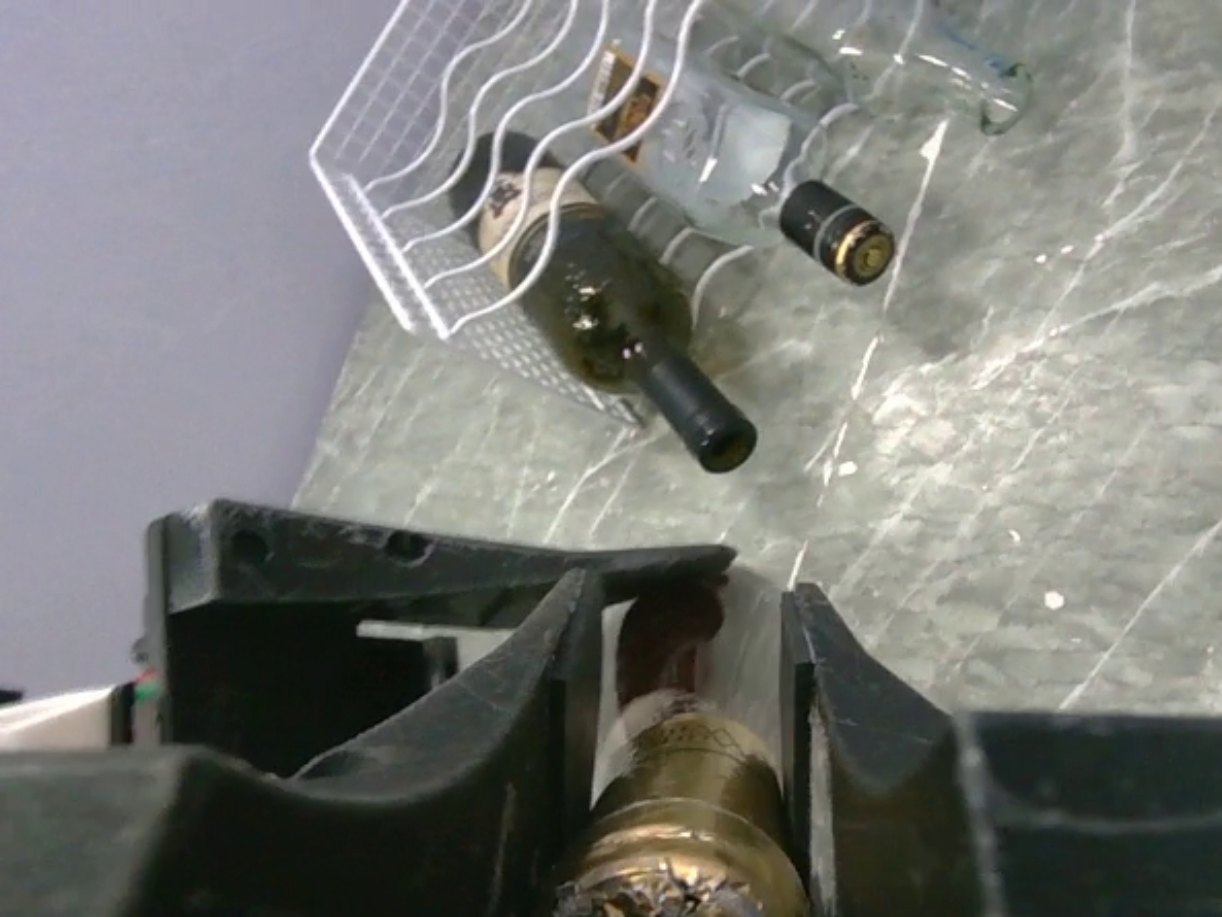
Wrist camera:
(1) What distance separates the wine rack located at (466,186) from the camera? Tell me briefly.
Solution: Roughly 520 mm.
(2) What's your best estimate of how long the dark cap located at (837,231) is? Tell me briefly.
Solution: around 52 mm
(3) Grasp planning: width of the dark cap located at (837,231)? Tell me briefly.
Solution: About 27 mm, judging by the image.
(4) ok so the dark cap located at (837,231) and the green bottle located at (600,310), which one is further away from the camera in this shot
Answer in a sentence.
Solution: The green bottle is deeper.
